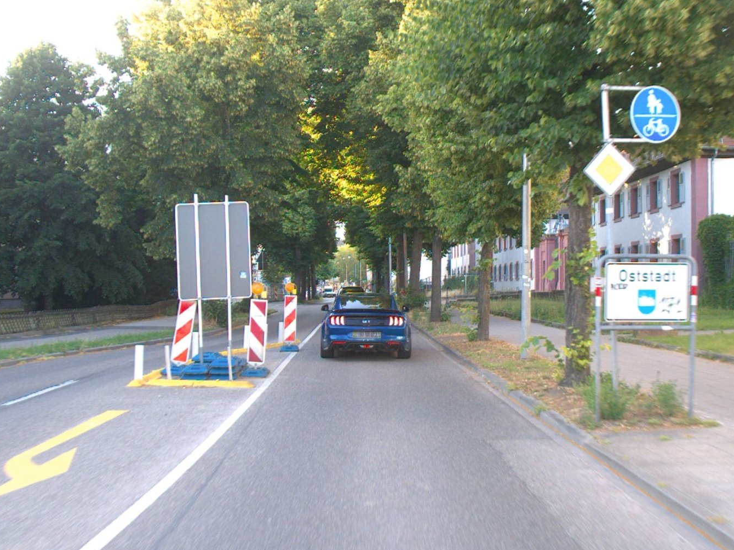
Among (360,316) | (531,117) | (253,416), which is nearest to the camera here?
(253,416)

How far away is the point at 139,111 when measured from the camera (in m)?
29.0

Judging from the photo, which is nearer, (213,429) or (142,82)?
(213,429)

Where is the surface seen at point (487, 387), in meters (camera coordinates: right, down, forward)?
(1.83, 1.62, 13.34)

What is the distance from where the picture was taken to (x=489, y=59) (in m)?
11.1

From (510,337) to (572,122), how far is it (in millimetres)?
12844

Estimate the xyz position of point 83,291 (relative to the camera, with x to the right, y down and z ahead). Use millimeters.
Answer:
(-13404, 735, 42345)

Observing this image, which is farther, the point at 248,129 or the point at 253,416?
the point at 248,129

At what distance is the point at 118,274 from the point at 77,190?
4290 millimetres

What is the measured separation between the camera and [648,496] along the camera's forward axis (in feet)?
21.3

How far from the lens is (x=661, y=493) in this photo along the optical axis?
647 centimetres

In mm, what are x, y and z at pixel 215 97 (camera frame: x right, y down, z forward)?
(-5176, -5786, 30466)

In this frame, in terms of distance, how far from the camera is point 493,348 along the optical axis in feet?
64.3

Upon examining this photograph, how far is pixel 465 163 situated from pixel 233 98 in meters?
13.7

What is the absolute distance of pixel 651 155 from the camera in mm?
12316

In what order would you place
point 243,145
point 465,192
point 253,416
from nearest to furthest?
1. point 253,416
2. point 465,192
3. point 243,145

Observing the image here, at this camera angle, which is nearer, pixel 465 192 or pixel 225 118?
pixel 465 192

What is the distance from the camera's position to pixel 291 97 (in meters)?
32.5

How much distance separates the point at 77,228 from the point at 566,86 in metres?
34.6

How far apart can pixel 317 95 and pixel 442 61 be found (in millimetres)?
29044

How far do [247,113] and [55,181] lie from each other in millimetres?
12301

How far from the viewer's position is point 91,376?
15.2 meters

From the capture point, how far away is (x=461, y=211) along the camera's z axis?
21.6m
